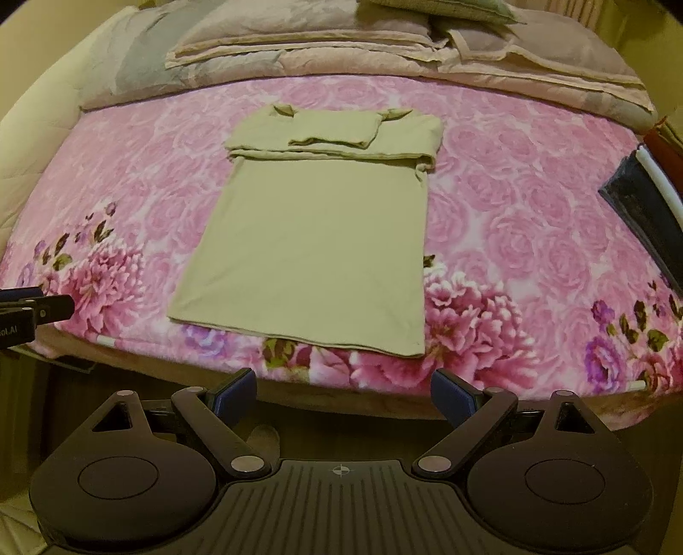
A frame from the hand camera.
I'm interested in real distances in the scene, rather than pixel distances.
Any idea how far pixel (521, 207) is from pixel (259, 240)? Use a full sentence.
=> The direct distance between pixel (521, 207) and pixel (259, 240) works out to 46.1 centimetres.
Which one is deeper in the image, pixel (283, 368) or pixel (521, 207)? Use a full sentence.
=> Of the two, pixel (521, 207) and pixel (283, 368), the farther is pixel (521, 207).
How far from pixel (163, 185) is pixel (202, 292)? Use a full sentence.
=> Pixel (202, 292) and pixel (163, 185) sit about 29.8 centimetres from each other.
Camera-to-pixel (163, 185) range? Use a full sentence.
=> Pixel (163, 185) has a depth from the camera of 57.0 centimetres.
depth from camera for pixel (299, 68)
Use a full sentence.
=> By my estimate, pixel (299, 68) is 66.6 centimetres from the camera.
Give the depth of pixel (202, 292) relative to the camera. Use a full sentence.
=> From the lens, pixel (202, 292) is about 46.1 centimetres away.
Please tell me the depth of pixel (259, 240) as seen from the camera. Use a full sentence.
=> From the viewpoint of this photo, pixel (259, 240) is 49.1 centimetres away.
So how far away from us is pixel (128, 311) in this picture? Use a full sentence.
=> Pixel (128, 311) lies at roughly 46.3 centimetres from the camera.
